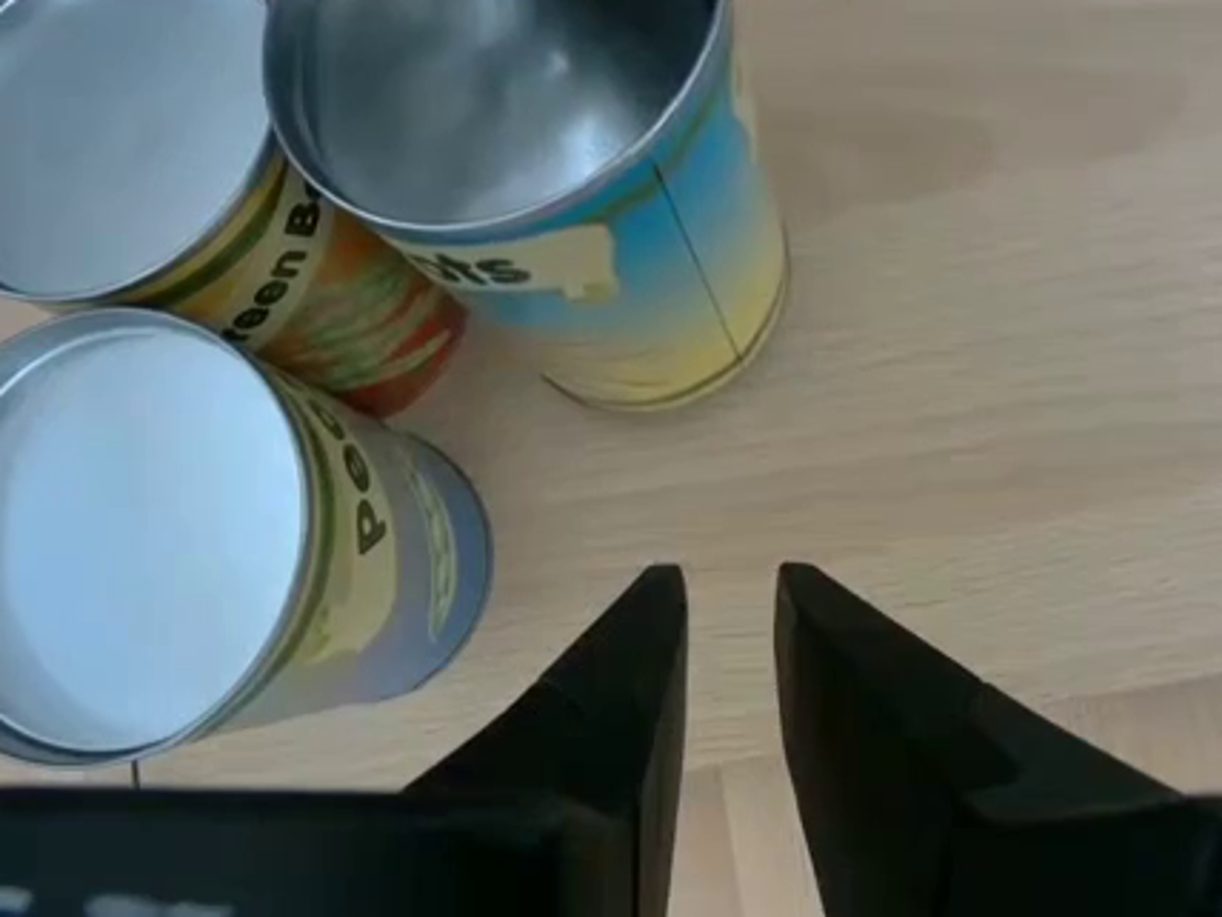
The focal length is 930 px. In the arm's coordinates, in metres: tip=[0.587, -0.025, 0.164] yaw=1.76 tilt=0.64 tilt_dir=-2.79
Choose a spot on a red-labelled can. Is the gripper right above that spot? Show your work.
Red-labelled can: pixel (78, 101)
Where the gripper would land: (742, 655)
Offset right in the picture ~ -0.105 m
Offset up in the picture ~ 0.084 m
Picture right, in the arm's axes = (cos(yaw), sin(yaw)) = (cos(1.76), sin(1.76)) = (-0.188, 0.982)
Picture up, in the arm's axes = (-sin(yaw), cos(yaw)) = (-0.982, -0.188)
Move = offset right * picture right + offset up * picture up = -0.105 * (-0.188, 0.982) + 0.084 * (-0.982, -0.188) = (-0.063, -0.119) m
Goal = tip + move = (0.587, -0.025) + (-0.063, -0.119) = (0.524, -0.144) m
Distance to move = sqrt((-0.063)**2 + (-0.119)**2) = 0.135 m
Lined up (within 0.02 m)? 0.135 >= 0.02, so no
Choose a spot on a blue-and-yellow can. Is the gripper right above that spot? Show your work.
Blue-and-yellow can: pixel (546, 147)
Where the gripper would land: (742, 655)
Offset right in the picture ~ -0.024 m
Offset up in the picture ~ 0.066 m
Picture right, in the arm's axes = (cos(yaw), sin(yaw)) = (cos(1.76), sin(1.76)) = (-0.188, 0.982)
Picture up, in the arm's axes = (-sin(yaw), cos(yaw)) = (-0.982, -0.188)
Move = offset right * picture right + offset up * picture up = -0.024 * (-0.188, 0.982) + 0.066 * (-0.982, -0.188) = (-0.060, -0.036) m
Goal = tip + move = (0.587, -0.025) + (-0.060, -0.036) = (0.527, -0.061) m
Distance to move = sqrt((-0.060)**2 + (-0.036)**2) = 0.070 m
Lined up (within 0.02 m)? 0.070 >= 0.02, so no
